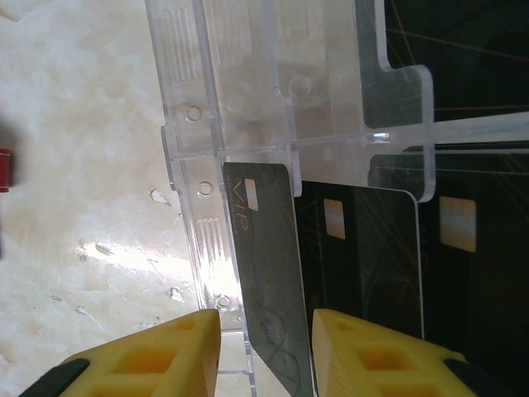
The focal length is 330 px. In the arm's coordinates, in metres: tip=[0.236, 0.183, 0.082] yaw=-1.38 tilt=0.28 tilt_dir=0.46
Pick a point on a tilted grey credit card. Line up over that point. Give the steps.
Tilted grey credit card: at (269, 265)
Spot straight below the gripper: (270, 293)
Offset right in the image ~ 0.000 m
Offset up in the image ~ 0.009 m
Image right, in the arm's axes = (cos(yaw), sin(yaw)) = (cos(-1.38), sin(-1.38)) = (0.190, -0.982)
Image up, in the arm's axes = (-sin(yaw), cos(yaw)) = (0.982, 0.190)
Move = offset right * image right + offset up * image up = 0.000 * (0.190, -0.982) + 0.009 * (0.982, 0.190) = (0.009, 0.002) m
New position = tip + move = (0.236, 0.183) + (0.009, 0.002) = (0.245, 0.185) m
Length of the move = sqrt(0.009**2 + 0.002**2) = 0.009 m
Lined up before the move (within 0.02 m)? 0.009 < 0.02, so yes
